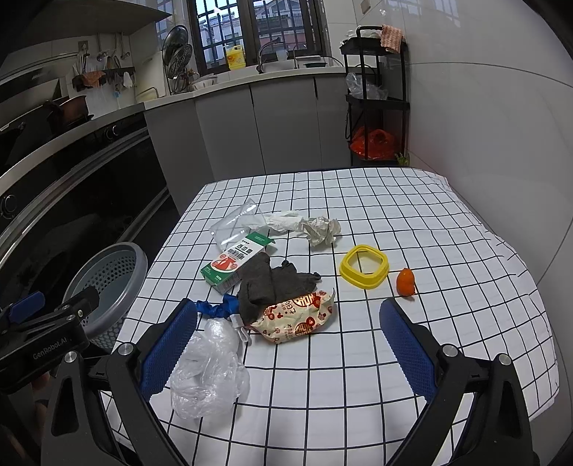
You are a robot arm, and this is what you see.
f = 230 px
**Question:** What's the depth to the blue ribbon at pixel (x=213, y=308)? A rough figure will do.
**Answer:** 29 cm.

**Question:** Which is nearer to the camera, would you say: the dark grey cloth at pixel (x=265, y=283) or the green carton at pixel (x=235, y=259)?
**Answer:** The dark grey cloth.

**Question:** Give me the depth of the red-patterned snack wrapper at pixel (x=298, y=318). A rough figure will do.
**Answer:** 25 cm.

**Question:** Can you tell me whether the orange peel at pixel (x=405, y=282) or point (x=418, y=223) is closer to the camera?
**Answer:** The orange peel at pixel (x=405, y=282).

